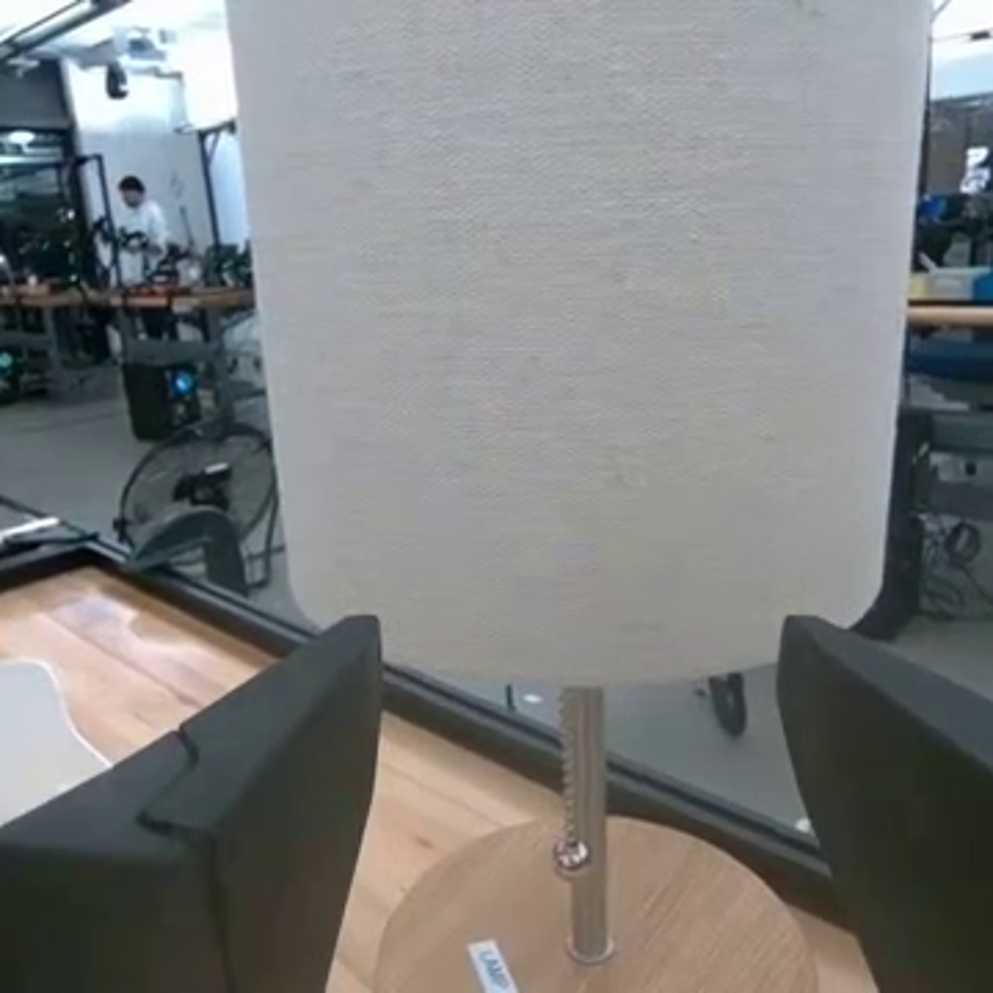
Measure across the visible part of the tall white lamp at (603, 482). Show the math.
Physical size ≈ 13.5 cm
Edges: (279, 482), (889, 482)
Size in pixels = 889 - 279 = 610 px
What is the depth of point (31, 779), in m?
0.40
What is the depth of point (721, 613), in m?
0.19
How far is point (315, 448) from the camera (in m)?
0.20
